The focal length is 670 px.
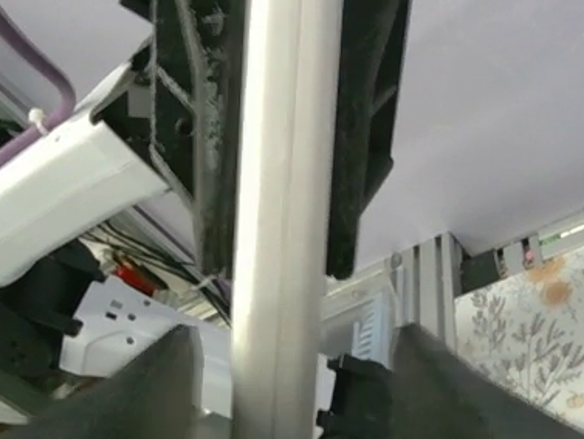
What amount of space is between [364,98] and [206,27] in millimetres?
40

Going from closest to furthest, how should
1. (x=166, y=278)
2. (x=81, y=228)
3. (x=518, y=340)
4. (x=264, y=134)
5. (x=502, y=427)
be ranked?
1. (x=502, y=427)
2. (x=264, y=134)
3. (x=81, y=228)
4. (x=518, y=340)
5. (x=166, y=278)

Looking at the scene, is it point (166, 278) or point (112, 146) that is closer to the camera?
point (112, 146)

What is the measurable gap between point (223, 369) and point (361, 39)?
36.5 cm

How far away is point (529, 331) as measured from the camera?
2.014 ft

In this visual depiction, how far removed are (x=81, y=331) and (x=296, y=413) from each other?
0.373 metres

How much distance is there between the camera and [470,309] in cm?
68.2

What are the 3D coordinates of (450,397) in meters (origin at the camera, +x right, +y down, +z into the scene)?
(0.027, 0.030, 0.111)

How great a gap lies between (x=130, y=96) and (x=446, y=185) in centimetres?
49.8

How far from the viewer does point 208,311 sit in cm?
86.5

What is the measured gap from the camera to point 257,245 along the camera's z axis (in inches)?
4.80

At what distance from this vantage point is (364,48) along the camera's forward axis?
0.154 meters

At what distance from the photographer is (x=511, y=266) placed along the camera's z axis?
0.707m

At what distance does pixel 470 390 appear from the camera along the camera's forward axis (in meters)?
0.105

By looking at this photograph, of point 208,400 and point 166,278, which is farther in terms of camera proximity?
point 166,278

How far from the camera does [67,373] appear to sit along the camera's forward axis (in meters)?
0.524

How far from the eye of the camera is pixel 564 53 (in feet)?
2.061

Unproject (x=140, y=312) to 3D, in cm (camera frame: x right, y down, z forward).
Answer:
(-11.0, 6.8, 48.4)

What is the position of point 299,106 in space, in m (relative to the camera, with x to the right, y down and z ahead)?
(0.001, -0.020, 0.122)

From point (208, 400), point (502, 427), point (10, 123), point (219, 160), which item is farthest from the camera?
point (10, 123)

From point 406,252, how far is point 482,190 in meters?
0.124

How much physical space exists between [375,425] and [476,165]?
0.344 meters

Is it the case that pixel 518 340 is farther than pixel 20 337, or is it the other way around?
pixel 518 340
